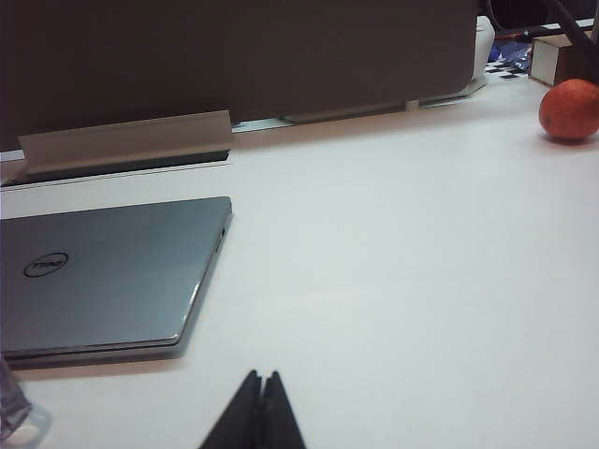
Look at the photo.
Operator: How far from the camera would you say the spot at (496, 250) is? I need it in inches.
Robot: about 14.8 in
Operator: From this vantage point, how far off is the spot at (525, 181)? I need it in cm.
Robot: about 47.9 cm
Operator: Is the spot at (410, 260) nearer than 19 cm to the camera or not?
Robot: no
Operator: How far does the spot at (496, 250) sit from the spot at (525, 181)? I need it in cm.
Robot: about 14.7 cm
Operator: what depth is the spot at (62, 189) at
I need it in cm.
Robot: about 63.7 cm
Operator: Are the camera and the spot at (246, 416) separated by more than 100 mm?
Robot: no
